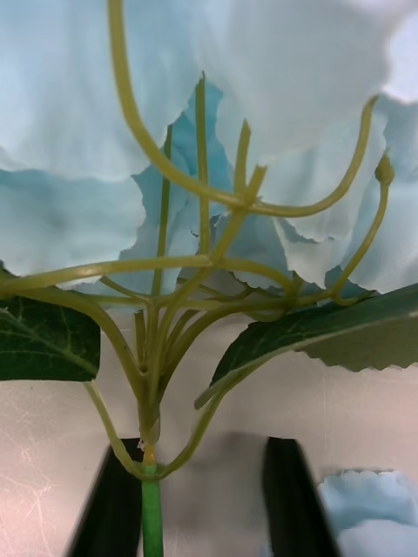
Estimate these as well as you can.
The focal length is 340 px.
For this image, determine the depth of pixel (50, 504). I need it in mm. Tell me briefly.
Answer: Seen from the camera, pixel (50, 504) lies at a depth of 104 mm.
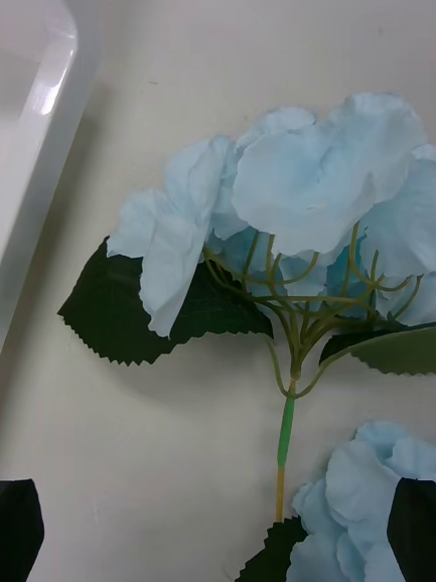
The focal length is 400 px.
For this image, determine the depth of pixel (308, 538). I need it in mm. Tell me briefly.
Answer: Seen from the camera, pixel (308, 538) lies at a depth of 171 mm.
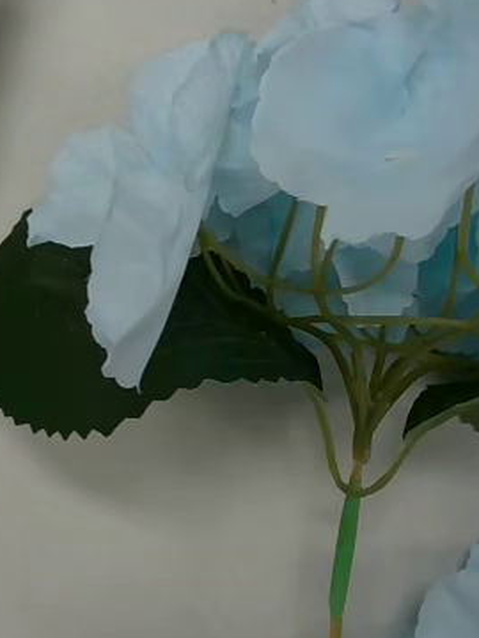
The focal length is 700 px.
For this image, determine the depth of pixel (91, 530). I need it in mm. Tell me briefly.
Answer: Seen from the camera, pixel (91, 530) lies at a depth of 198 mm.
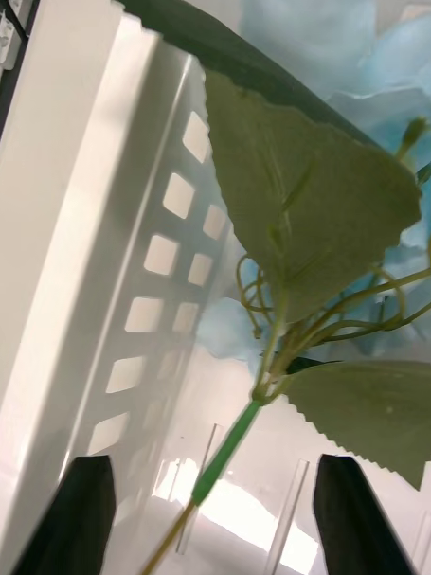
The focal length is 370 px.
For this image, determine the depth of the hydrangea at (369, 83). I need it in mm. Tell me briefly.
Answer: Seen from the camera, the hydrangea at (369, 83) lies at a depth of 189 mm.
